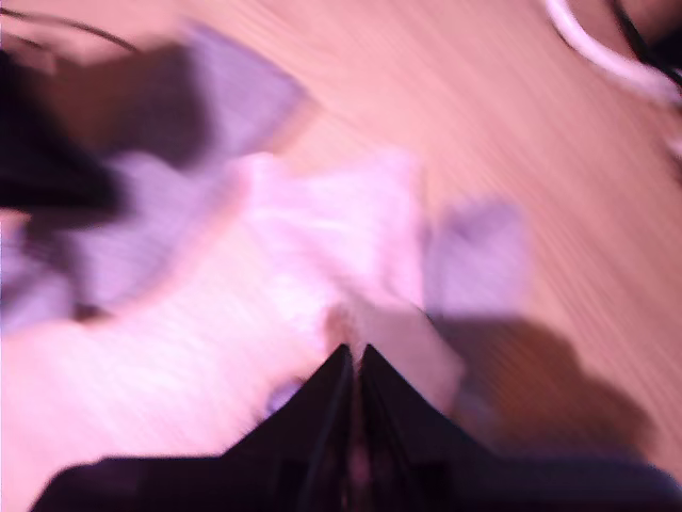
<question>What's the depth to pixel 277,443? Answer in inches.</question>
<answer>3.2 in</answer>
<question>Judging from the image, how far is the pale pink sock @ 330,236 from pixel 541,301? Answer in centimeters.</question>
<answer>12.5 cm</answer>
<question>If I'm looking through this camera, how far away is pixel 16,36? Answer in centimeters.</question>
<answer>27.4 cm</answer>
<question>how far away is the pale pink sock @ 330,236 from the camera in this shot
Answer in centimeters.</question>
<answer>26.9 cm</answer>
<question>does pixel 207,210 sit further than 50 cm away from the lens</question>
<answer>no</answer>
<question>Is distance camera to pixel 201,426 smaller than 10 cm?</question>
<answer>no</answer>
